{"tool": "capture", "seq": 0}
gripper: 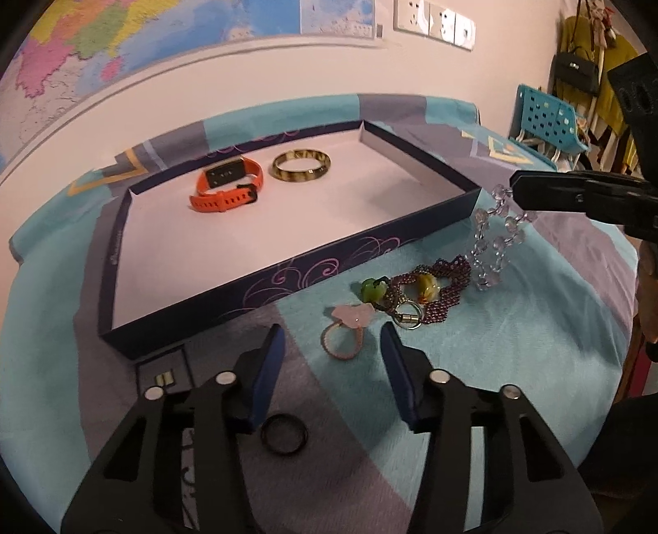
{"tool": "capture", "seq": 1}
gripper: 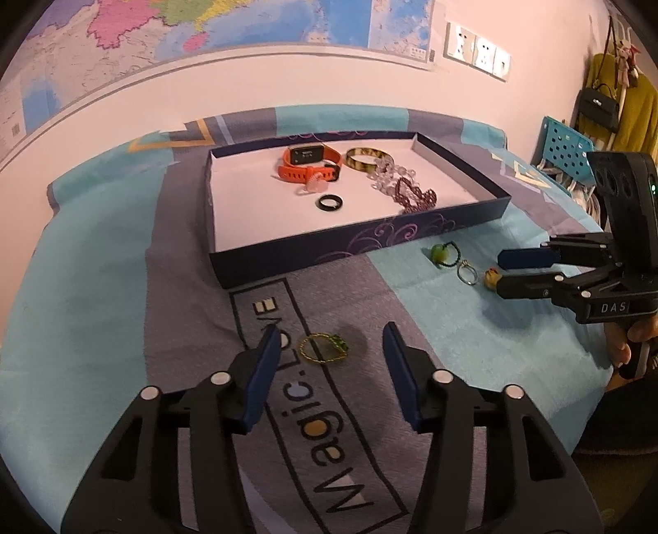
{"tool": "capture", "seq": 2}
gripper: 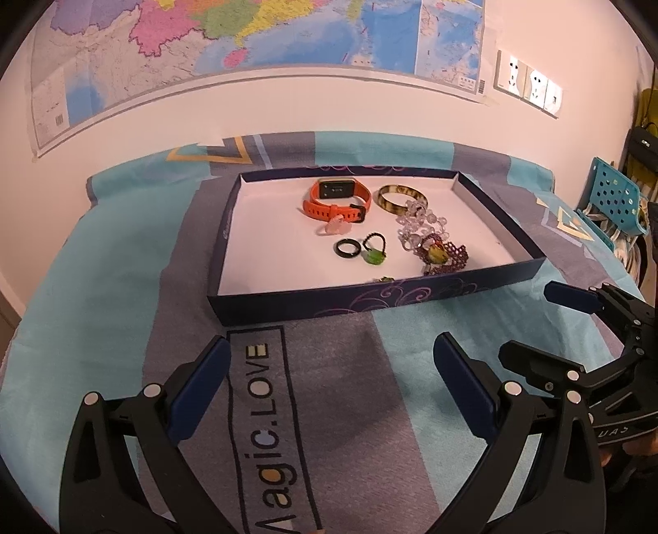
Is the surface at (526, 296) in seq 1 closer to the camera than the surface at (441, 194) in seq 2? yes
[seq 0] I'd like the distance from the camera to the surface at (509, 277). ~16.1 centimeters
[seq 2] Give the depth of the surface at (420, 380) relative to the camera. ~13.9 centimeters
